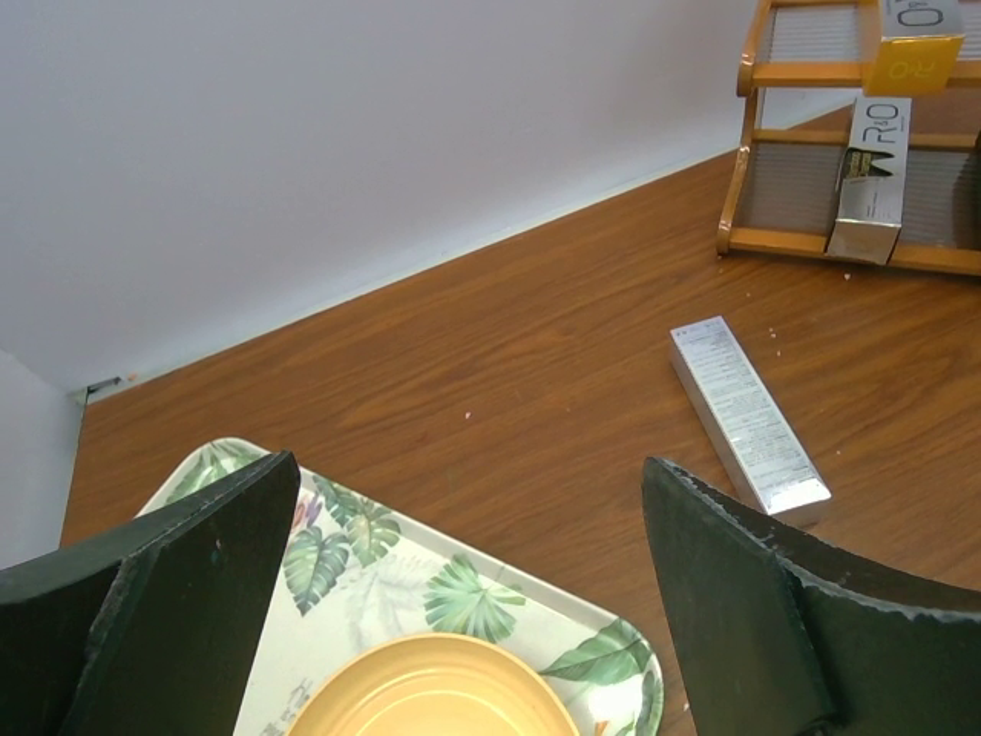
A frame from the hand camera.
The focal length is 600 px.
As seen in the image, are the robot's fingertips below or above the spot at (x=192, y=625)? Above
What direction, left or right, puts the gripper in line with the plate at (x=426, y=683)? Left
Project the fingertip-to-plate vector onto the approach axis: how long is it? 24 mm
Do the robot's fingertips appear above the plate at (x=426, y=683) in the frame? Yes
